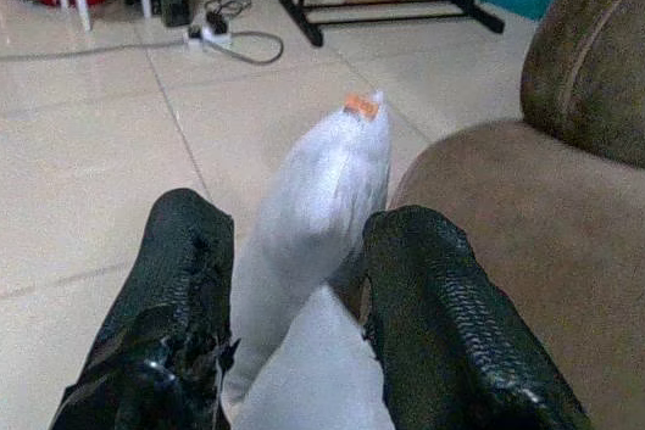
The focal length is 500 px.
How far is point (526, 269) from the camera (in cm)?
38.5
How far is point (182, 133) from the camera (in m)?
1.156
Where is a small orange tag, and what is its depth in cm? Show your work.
Position in the image: (356, 105)
Endpoints: (347, 101), (377, 112)
Size in pixels = √((377 - 347)² + (112 - 101)²) = 32 px
Real size ≈ 4.0 cm
Depth = focal length × real size / size in pixels = 500 × 4.0 / 32 = 62.5 cm
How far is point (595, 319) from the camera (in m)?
0.347
